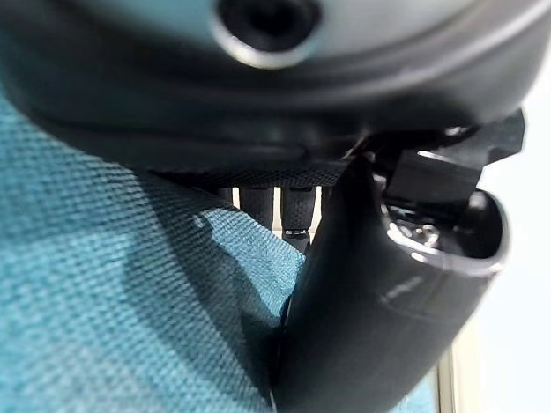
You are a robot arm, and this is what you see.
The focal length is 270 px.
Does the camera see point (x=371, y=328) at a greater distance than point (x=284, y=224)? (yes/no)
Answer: No.
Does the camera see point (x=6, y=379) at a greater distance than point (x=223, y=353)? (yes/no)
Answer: No.
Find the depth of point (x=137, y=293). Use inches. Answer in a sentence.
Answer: The picture puts point (x=137, y=293) at a depth of 2.5 inches.
